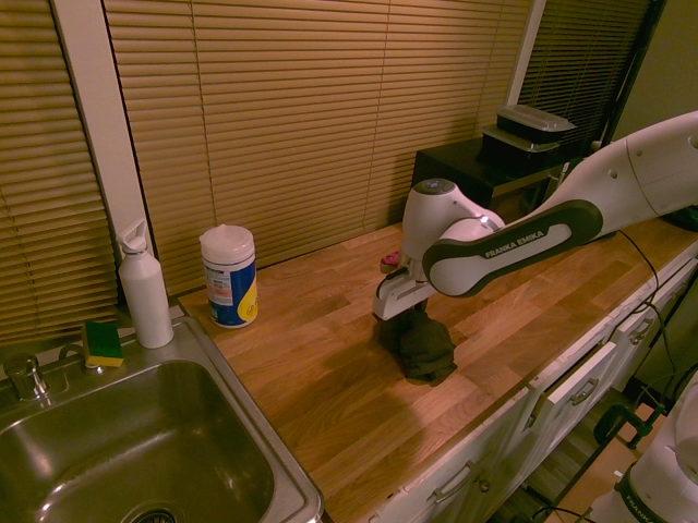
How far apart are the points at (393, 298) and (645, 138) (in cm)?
44.2
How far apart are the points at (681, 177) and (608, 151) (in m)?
0.085
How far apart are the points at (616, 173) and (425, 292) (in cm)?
40.8
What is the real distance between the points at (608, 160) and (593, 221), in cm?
7.8
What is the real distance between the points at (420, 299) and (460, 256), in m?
0.244
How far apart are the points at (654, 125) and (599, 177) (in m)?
0.083
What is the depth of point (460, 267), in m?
0.633
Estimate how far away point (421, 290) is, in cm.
84.5
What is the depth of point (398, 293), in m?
0.801
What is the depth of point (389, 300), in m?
0.795
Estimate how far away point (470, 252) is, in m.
0.622
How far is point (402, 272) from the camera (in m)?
0.798
